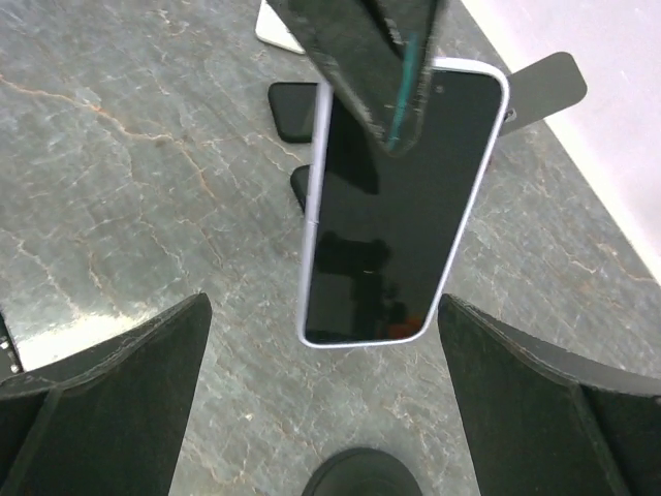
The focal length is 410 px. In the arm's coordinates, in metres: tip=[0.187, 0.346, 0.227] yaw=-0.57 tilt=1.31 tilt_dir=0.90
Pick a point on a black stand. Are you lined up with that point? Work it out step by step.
Black stand: at (549, 87)
Where the gripper would land if lowered vertically: (236, 376)
Offset right in the picture ≈ 0.292 m
Offset up in the picture ≈ 0.297 m
Picture right, in the arm's axes = (cos(yaw), sin(yaw)) = (cos(-0.57), sin(-0.57)) = (0.842, -0.540)
Picture up, in the arm's axes = (-sin(yaw), cos(yaw)) = (0.540, 0.842)
Move = offset right × picture right + offset up × picture up = 0.292 × (0.842, -0.540) + 0.297 × (0.540, 0.842) = (0.406, 0.092) m
Target = tip + move = (0.187, 0.346) + (0.406, 0.092) = (0.593, 0.438) m
Distance to move = √(0.406² + 0.092²) = 0.416 m
Lined up (within 0.02 m)? 0.416 ≥ 0.02, so no
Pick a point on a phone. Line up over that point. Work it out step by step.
Phone: at (386, 216)
Where the gripper would land if lowered vertically: (236, 376)
Offset right in the picture ≈ 0.032 m
Offset up in the picture ≈ 0.045 m
Picture right, in the arm's axes = (cos(yaw), sin(yaw)) = (cos(-0.57), sin(-0.57)) = (0.842, -0.540)
Picture up, in the arm's axes = (-sin(yaw), cos(yaw)) = (0.540, 0.842)
Move = offset right × picture right + offset up × picture up = 0.032 × (0.842, -0.540) + 0.045 × (0.540, 0.842) = (0.051, 0.021) m
Target = tip + move = (0.187, 0.346) + (0.051, 0.021) = (0.238, 0.367) m
Distance to move = √(0.051² + 0.021²) = 0.055 m
Lined up to begin with (within 0.02 m)? 0.055 ≥ 0.02, so no
